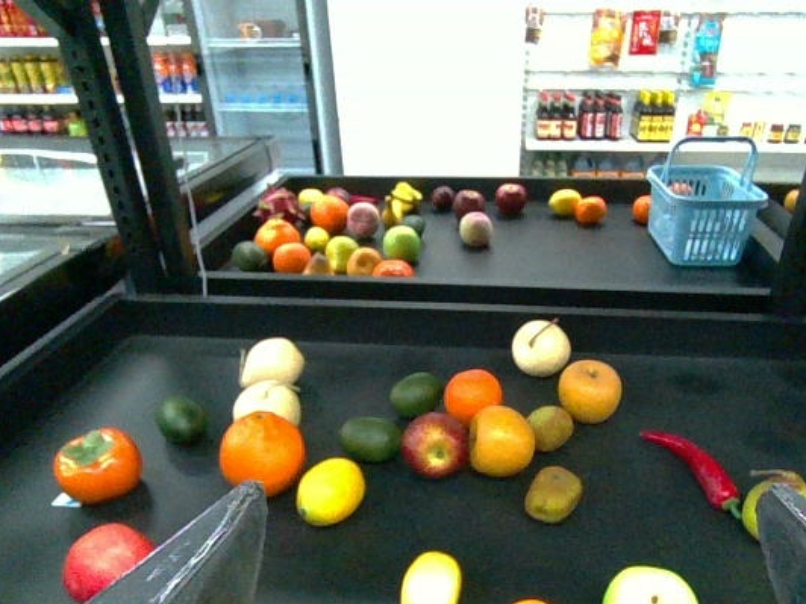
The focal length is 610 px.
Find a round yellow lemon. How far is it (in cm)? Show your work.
Location: (331, 492)
Edges: (296, 491), (365, 491)
Size in the image = 365 - 296 = 69 px
Actual size ≈ 7.8 cm
Depth = focal length × actual size / size in the image = 610 × 7.8 / 69 = 69.0 cm
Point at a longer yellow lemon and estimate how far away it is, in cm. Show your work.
Location: (431, 591)
Edges: (400, 596), (459, 596)
Size in the image = 459 - 400 = 59 px
Actual size ≈ 5.5 cm
Depth = focal length × actual size / size in the image = 610 × 5.5 / 59 = 56.9 cm
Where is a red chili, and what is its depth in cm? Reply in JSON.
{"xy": [697, 463], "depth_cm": 73.4}
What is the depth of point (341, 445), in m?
0.805
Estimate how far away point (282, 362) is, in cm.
86.4
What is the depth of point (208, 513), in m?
0.086
